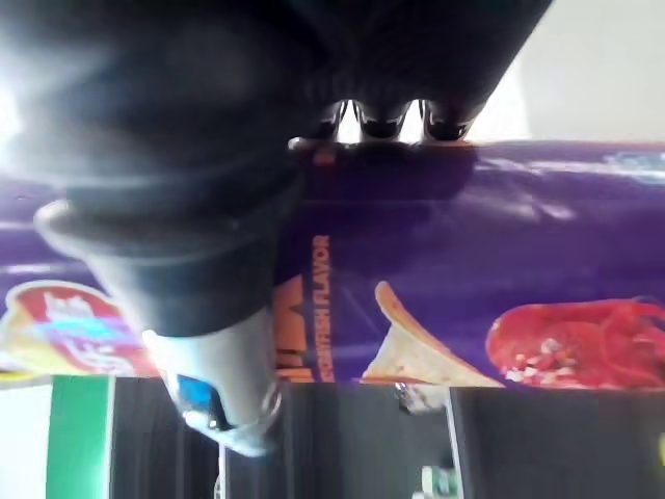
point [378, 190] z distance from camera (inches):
3
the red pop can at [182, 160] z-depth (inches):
not visible
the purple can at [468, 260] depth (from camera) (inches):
3
